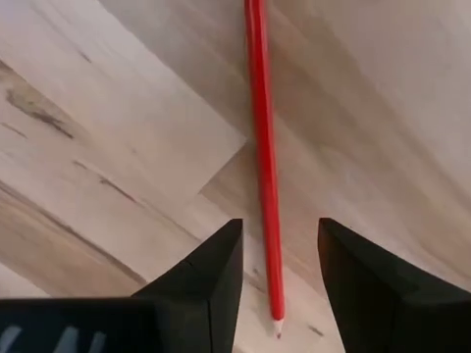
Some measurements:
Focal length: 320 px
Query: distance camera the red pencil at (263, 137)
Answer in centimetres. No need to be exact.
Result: 13 centimeters.
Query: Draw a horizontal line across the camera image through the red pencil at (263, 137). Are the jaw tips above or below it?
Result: Below.
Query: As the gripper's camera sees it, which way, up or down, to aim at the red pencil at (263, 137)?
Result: Up.
